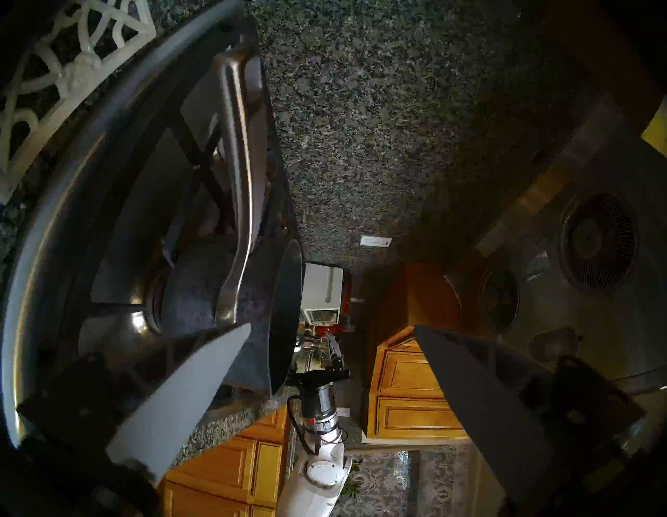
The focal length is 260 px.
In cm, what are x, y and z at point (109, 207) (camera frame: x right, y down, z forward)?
(-13.8, -3.2, 13.6)

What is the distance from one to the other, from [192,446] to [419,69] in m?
0.68

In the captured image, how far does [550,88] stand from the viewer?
362 millimetres

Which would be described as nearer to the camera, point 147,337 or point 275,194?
point 147,337

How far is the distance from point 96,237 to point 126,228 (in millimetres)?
52

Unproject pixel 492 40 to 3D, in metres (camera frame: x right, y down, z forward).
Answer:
(0.257, -0.352, 0.319)

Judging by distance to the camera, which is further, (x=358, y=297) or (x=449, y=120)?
(x=358, y=297)

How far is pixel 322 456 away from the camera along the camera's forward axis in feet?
1.57

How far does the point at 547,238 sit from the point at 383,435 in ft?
5.52

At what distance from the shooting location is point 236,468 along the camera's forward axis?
4.158 ft

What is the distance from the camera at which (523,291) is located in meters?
0.62

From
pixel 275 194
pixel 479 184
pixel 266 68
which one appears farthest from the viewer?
pixel 479 184

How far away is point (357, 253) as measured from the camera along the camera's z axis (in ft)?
3.52

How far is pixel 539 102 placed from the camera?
15.51 inches

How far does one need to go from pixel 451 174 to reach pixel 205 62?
58.4 centimetres

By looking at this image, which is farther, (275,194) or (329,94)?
(275,194)

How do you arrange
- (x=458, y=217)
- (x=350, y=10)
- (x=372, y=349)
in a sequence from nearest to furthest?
(x=350, y=10) → (x=458, y=217) → (x=372, y=349)

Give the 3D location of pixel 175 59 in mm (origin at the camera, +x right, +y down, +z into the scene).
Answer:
(-148, -189, 196)

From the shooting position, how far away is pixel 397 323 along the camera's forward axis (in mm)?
1162

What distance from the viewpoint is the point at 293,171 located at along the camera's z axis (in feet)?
2.16

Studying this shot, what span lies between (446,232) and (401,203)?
0.23 m

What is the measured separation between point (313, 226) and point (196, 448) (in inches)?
28.36

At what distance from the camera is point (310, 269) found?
45.68 inches
